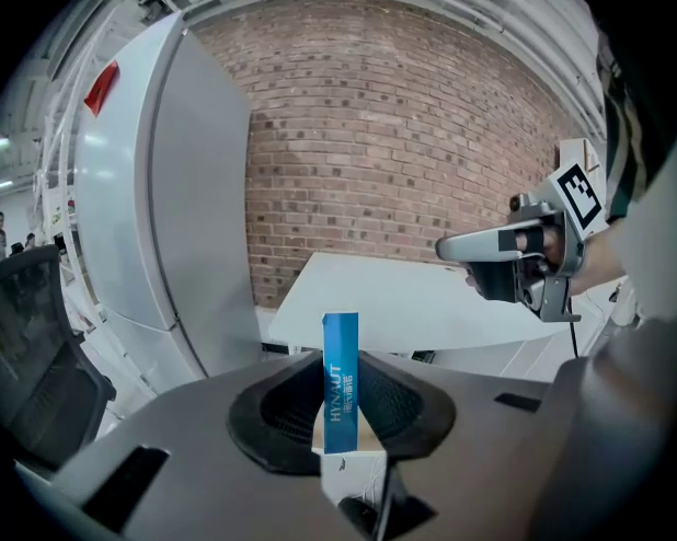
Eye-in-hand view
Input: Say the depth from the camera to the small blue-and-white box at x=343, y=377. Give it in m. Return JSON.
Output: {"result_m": 0.093}
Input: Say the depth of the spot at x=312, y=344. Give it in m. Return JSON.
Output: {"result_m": 0.306}
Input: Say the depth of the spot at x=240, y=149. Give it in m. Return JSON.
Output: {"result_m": 0.570}
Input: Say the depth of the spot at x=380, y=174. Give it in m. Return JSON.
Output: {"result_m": 0.727}
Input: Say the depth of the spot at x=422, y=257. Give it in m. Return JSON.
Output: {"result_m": 0.887}
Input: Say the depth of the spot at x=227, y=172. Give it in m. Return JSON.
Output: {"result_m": 0.527}
